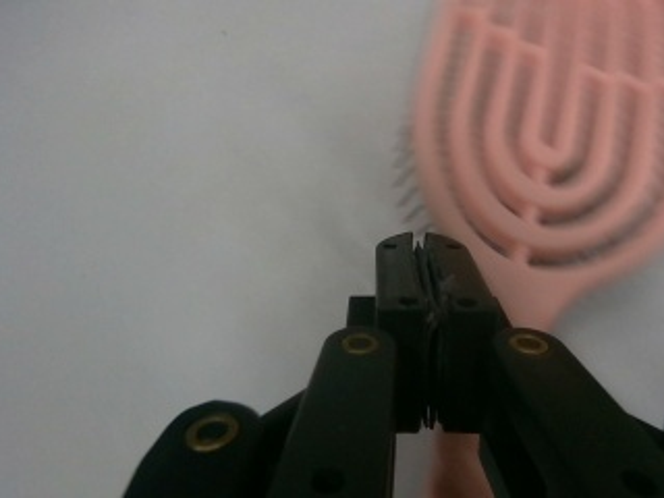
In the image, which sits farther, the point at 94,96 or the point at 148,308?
the point at 94,96

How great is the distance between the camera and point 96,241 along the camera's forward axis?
0.14m

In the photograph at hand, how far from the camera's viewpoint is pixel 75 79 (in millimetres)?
172

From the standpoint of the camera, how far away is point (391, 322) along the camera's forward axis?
75mm

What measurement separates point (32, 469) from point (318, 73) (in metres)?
0.14

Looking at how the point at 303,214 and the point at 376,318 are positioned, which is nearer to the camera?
the point at 376,318

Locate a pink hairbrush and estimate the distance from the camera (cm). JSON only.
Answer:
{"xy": [567, 135], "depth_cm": 12.2}

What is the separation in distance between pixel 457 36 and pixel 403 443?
0.14m

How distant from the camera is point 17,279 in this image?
14.1 centimetres

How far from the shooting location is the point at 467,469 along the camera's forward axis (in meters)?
0.09

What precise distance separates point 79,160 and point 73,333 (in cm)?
5.9

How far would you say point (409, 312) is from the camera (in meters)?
0.07

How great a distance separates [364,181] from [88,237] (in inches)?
3.39

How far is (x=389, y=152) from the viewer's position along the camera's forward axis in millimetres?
146

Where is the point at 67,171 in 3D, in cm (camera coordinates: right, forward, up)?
(-8.6, 15.5, 2.6)

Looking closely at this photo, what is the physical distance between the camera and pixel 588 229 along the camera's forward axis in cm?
10.6

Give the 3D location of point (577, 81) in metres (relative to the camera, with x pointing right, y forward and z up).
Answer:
(0.077, 0.134, 0.052)

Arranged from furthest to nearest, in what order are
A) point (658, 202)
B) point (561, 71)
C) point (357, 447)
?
point (561, 71) > point (658, 202) > point (357, 447)
